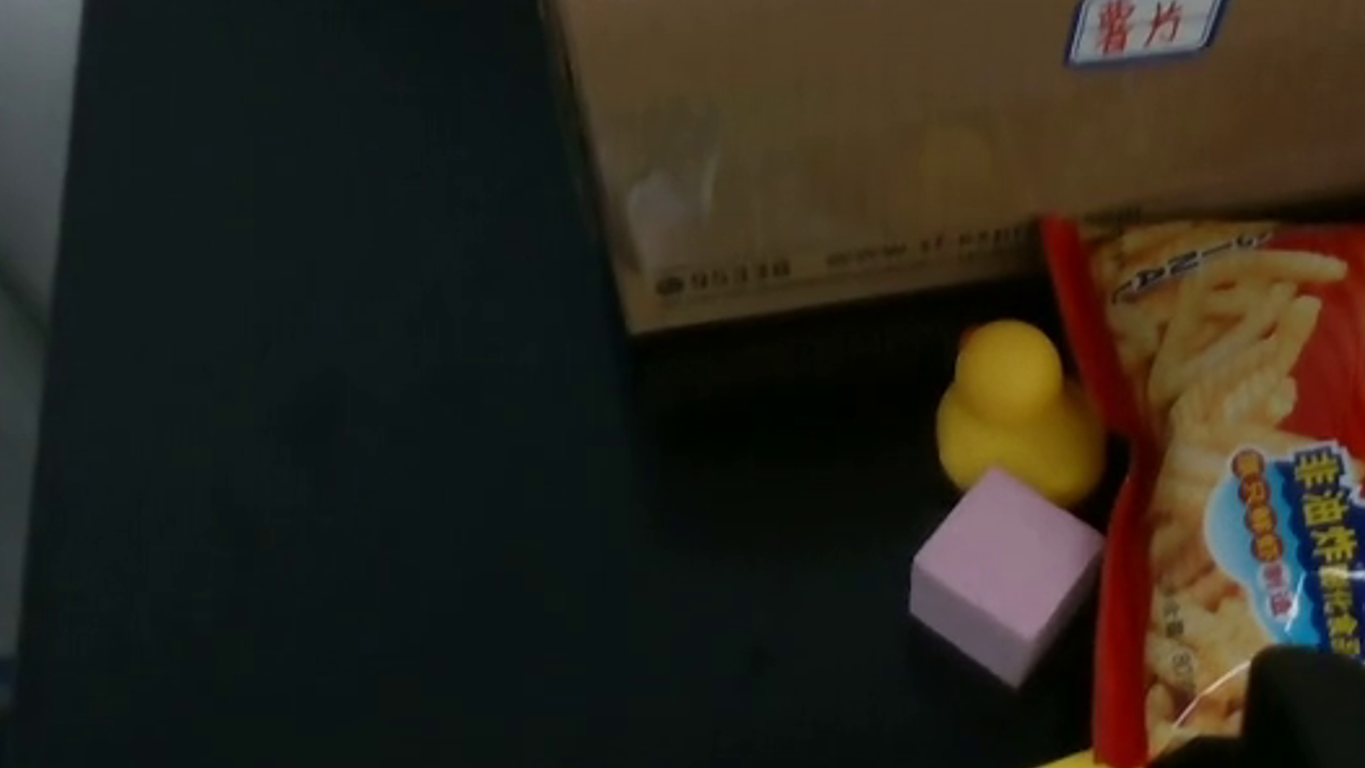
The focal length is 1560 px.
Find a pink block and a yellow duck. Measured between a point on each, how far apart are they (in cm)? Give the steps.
Pink block: at (1008, 564), depth ≈ 40.9 cm
Yellow duck: at (1008, 413), depth ≈ 43.7 cm
Gap across the image ≈ 3.9 cm
Depth gap = 43.7 − 40.9 = 2.8 cm
Total distance = √(gap across the image² + depth gap²) = √(3.9² + 2.8²) = 4.8 cm
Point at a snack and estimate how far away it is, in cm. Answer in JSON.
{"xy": [1350, 400], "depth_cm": 37.6}
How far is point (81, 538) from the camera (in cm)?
47.0
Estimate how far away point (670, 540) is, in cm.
45.6
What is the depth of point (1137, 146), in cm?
44.0
